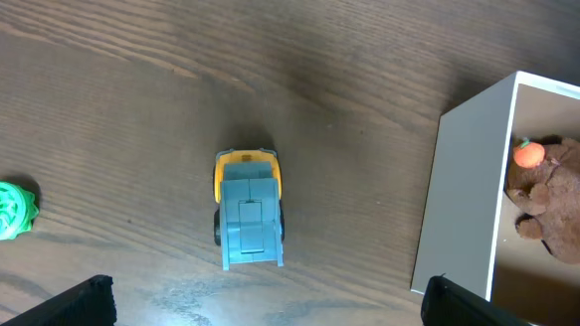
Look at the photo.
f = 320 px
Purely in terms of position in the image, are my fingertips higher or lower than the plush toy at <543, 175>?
Lower.
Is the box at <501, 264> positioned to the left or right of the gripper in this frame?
Right.
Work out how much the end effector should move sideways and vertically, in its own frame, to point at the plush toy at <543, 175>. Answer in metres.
0.25 m to the right, 0.05 m down.
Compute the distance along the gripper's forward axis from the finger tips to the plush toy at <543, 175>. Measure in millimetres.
183 mm.
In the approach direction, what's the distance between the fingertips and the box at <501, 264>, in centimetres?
18 cm.
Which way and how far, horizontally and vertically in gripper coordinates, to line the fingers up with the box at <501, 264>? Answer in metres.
0.24 m to the right, 0.15 m down.
